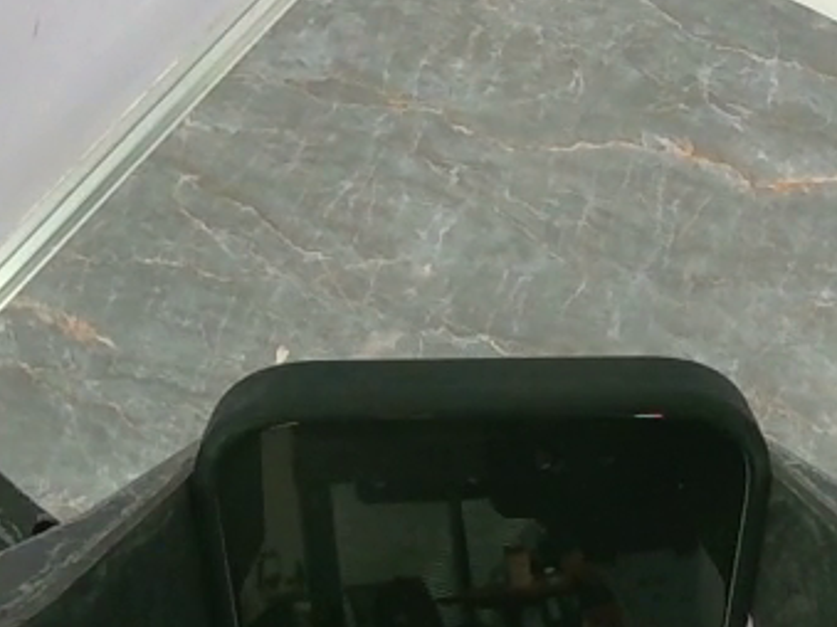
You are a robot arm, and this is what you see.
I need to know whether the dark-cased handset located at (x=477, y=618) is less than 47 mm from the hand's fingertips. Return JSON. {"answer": true}
